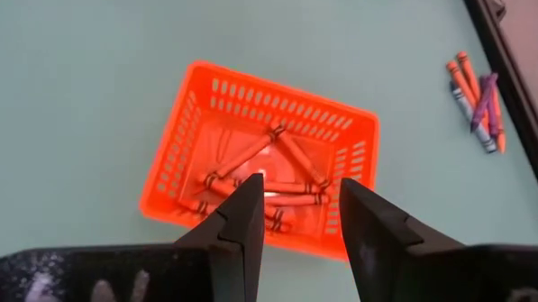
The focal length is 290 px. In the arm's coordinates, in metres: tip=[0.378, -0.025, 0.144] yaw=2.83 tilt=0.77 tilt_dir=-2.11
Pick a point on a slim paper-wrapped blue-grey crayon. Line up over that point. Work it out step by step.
Slim paper-wrapped blue-grey crayon: pixel (487, 143)
Going straight down, the gripper lands at: (254, 226)
Gap right in the image ≈ 0.250 m
Gap up in the image ≈ 0.091 m
Image right, in the arm's axes = (cos(yaw), sin(yaw)) = (cos(2.83), sin(2.83)) = (-0.952, 0.307)
Image up, in the arm's axes = (-sin(yaw), cos(yaw)) = (-0.307, -0.952)
Move = gap right · image right + gap up · image up = 0.250 · (-0.952, 0.307) + 0.091 · (-0.307, -0.952) = (-0.266, -0.010) m
Goal = tip + move = (0.378, -0.025) + (-0.266, -0.010) = (0.112, -0.035) m
Distance to move = √((-0.266)² + (-0.010)²) = 0.266 m
Lined up before moving (within 0.02 m)? 0.266 ≥ 0.02, so no
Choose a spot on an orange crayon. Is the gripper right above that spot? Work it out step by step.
Orange crayon: pixel (318, 198)
Going straight down, the gripper lands at: (254, 226)
Gap right in the image ≈ 0.052 m
Gap up in the image ≈ 0.023 m
Image right, in the arm's axes = (cos(yaw), sin(yaw)) = (cos(2.83), sin(2.83)) = (-0.952, 0.307)
Image up, in the arm's axes = (-sin(yaw), cos(yaw)) = (-0.307, -0.952)
Move = gap right · image right + gap up · image up = 0.052 · (-0.952, 0.307) + 0.023 · (-0.307, -0.952) = (-0.057, -0.006) m
Goal = tip + move = (0.378, -0.025) + (-0.057, -0.006) = (0.321, -0.031) m
Distance to move = √((-0.057)² + (-0.006)²) = 0.057 m
Lined up (within 0.02 m)? 0.057 ≥ 0.02, so no
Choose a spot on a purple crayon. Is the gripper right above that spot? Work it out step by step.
Purple crayon: pixel (487, 90)
Going straight down, the gripper lands at: (254, 226)
Gap right in the image ≈ 0.255 m
Gap up in the image ≈ 0.150 m
Image right, in the arm's axes = (cos(yaw), sin(yaw)) = (cos(2.83), sin(2.83)) = (-0.952, 0.307)
Image up, in the arm's axes = (-sin(yaw), cos(yaw)) = (-0.307, -0.952)
Move = gap right · image right + gap up · image up = 0.255 · (-0.952, 0.307) + 0.150 · (-0.307, -0.952) = (-0.289, -0.065) m
Goal = tip + move = (0.378, -0.025) + (-0.289, -0.065) = (0.089, -0.090) m
Distance to move = √((-0.289)² + (-0.065)²) = 0.296 m
Lined up (within 0.02 m)? 0.296 ≥ 0.02, so no
